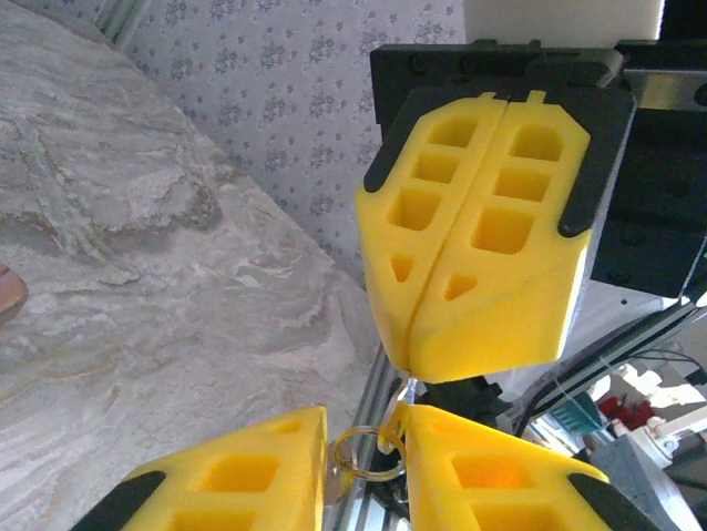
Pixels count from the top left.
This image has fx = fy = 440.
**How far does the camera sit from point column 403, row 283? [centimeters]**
8.5 cm

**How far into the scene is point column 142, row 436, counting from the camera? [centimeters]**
31.9 cm

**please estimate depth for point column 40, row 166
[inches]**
16.8 in

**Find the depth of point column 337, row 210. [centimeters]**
79.4 cm

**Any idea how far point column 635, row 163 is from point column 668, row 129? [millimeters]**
11 mm

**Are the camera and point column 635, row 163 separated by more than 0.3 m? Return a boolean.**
false

